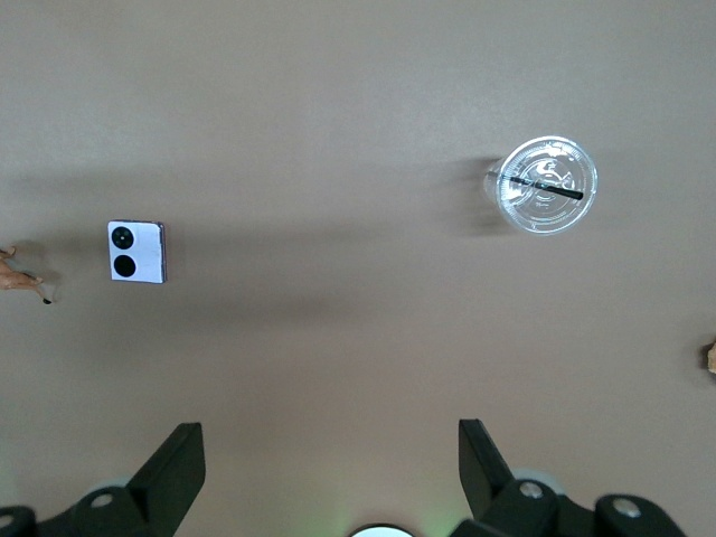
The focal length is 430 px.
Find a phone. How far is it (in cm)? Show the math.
Location: (137, 250)
Opposite edges: (137, 222), (137, 281)
Size in the image = 281 - 222 = 59 px
Actual size: about 8.4 cm
Distance = focal length * actual size / size in the image = 430 * 8.4 / 59 = 61.2 cm
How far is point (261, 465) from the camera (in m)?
0.686
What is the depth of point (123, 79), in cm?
56.6
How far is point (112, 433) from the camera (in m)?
0.690
